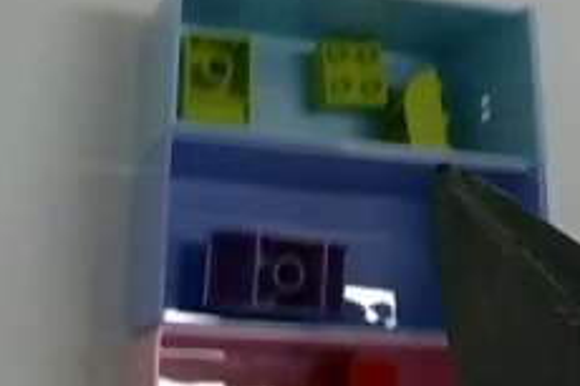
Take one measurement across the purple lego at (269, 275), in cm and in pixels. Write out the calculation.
Actual span ≈ 5.9 cm
Edges: (205, 270), (343, 281)
Span in the image = √((343 - 205)² + (281 - 270)²) = 138 px
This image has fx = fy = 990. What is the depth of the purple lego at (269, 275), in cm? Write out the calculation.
Distance = focal length × actual span / span in the image = 990 × 5.9 / 138 = 42.3 cm
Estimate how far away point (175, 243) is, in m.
0.44
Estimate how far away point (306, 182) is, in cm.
45.5
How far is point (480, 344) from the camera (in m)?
0.12
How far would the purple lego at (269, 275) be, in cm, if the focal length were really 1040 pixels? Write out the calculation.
Distance = focal length × actual span / span in the image = 1040 × 5.9 / 138 = 44.5 cm
